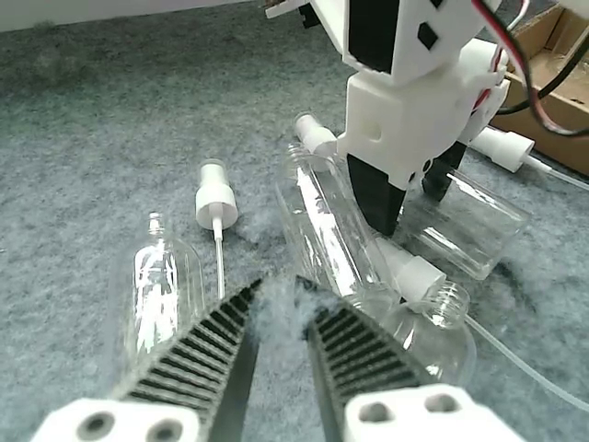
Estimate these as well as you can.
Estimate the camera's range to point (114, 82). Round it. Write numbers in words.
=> Thirty-two centimetres
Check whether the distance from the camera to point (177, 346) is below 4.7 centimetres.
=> No
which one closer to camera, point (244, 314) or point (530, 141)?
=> Point (244, 314)
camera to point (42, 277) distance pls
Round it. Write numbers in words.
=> Twenty-one centimetres
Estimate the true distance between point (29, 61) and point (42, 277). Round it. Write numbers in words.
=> Twenty-two centimetres
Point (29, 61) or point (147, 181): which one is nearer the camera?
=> Point (147, 181)
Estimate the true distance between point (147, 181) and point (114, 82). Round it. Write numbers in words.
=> Eleven centimetres
